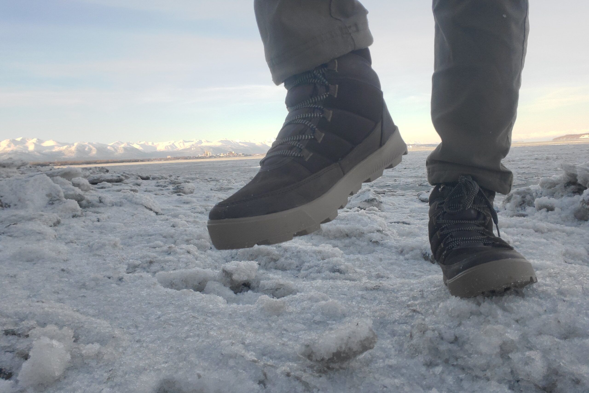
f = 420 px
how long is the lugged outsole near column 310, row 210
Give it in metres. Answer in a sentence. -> End to end, the lugged outsole near column 310, row 210 spans about 0.264 meters.
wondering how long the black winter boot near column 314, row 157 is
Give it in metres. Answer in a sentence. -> In the real world, the longest dimension of the black winter boot near column 314, row 157 is about 0.320 meters.
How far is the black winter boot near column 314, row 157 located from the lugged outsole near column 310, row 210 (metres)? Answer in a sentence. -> Taking depth into account, the black winter boot near column 314, row 157 and the lugged outsole near column 310, row 210 are 0.078 meters apart.
